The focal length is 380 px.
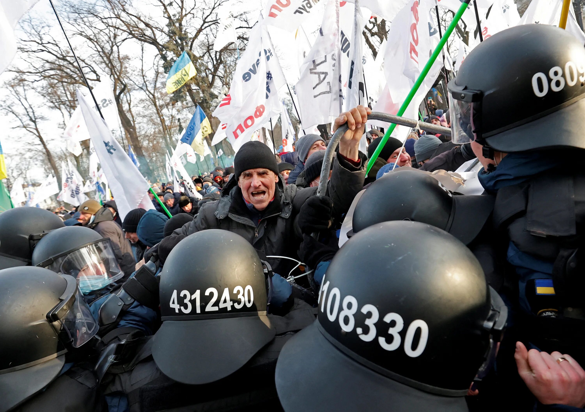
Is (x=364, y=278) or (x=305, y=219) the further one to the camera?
(x=305, y=219)

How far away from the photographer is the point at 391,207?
1.72m

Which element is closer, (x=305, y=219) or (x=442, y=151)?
(x=305, y=219)

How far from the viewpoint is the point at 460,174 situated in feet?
8.14

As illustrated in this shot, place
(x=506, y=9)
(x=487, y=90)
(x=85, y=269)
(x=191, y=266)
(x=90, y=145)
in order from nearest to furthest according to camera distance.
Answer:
(x=487, y=90)
(x=191, y=266)
(x=85, y=269)
(x=506, y=9)
(x=90, y=145)

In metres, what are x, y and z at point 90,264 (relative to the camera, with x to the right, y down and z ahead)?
(-1.64, 0.47, 3.08)

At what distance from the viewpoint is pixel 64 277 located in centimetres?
226

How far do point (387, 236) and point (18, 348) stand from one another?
181cm

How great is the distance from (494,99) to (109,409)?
2300 mm

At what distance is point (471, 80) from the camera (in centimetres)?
164

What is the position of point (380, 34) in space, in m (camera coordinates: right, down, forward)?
(5.00, -9.72, 21.50)

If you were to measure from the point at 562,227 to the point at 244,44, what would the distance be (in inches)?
1005

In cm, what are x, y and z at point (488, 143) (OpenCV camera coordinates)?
(84, -27, 163)

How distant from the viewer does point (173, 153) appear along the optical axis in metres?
11.3

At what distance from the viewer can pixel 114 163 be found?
506 cm

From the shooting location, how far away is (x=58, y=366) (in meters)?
1.87

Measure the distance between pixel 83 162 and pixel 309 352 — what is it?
1189 inches

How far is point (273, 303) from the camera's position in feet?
7.47

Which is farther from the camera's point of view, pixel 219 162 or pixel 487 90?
pixel 219 162

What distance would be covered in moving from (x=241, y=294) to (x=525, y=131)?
4.86ft

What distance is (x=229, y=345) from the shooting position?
180 cm

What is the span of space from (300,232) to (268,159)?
28.4 inches

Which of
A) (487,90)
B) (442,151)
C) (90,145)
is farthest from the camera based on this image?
(90,145)
